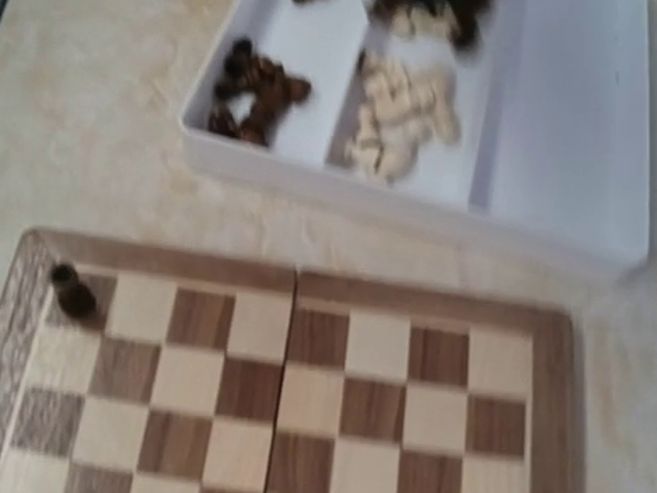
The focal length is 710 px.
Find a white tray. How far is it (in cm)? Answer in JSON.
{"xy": [544, 179], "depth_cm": 42.1}
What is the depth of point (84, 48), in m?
0.447
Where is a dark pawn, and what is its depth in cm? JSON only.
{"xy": [77, 301], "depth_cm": 33.0}
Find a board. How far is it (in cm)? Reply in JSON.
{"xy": [258, 434], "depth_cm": 31.8}
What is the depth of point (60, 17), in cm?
45.9
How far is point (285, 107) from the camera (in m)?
0.427
